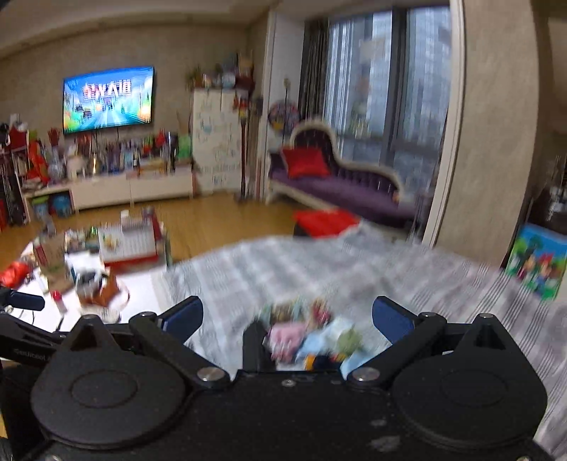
1. Find the depth of the point at column 176, row 81. Tell me briefly.
Somewhere near 270 centimeters.
2. Which of the point at column 271, row 64 and the point at column 240, row 167 is at the front, depth-wise? Answer in a sentence.
The point at column 271, row 64 is in front.
3. which is deeper the point at column 79, row 132 or the point at column 300, row 351
Answer in a sentence.
The point at column 79, row 132 is more distant.
4. Need depth of the point at column 379, row 176 from the camera. Answer in a sentence.
It's 223 centimeters away.
5. I'm wondering how far the point at column 176, row 81 is from the point at column 300, row 351. Tell me briefly.
Best guess: 339 centimeters.
